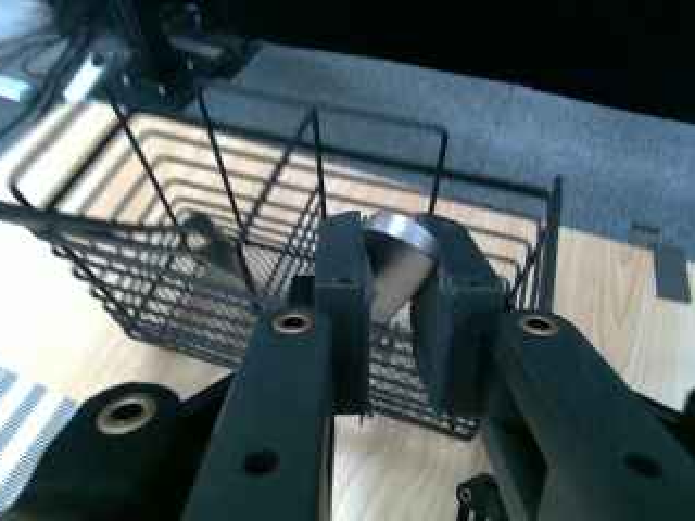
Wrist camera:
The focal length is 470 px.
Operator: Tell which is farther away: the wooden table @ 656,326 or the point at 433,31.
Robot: It's the point at 433,31.
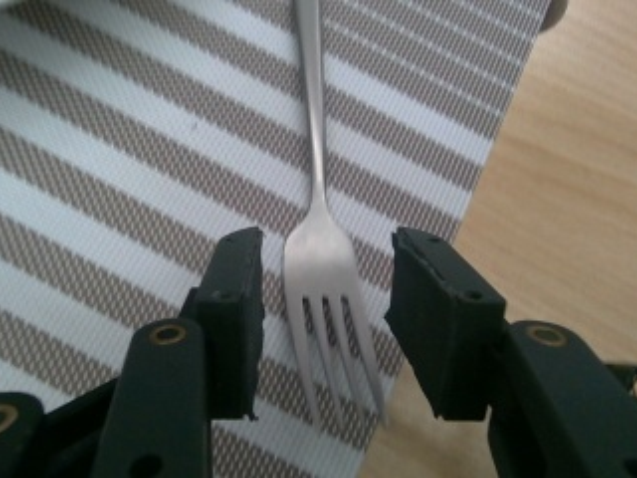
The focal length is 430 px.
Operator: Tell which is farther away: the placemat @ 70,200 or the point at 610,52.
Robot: It's the point at 610,52.
